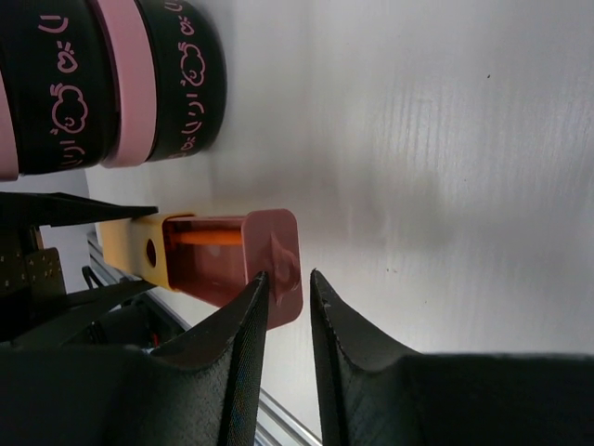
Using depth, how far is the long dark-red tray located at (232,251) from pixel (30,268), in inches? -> 5.9
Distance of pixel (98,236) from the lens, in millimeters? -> 643
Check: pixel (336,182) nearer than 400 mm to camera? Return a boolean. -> True
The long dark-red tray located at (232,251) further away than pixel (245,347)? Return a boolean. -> True
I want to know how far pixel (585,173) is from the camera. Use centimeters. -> 11.9
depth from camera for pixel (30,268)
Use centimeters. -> 23.9
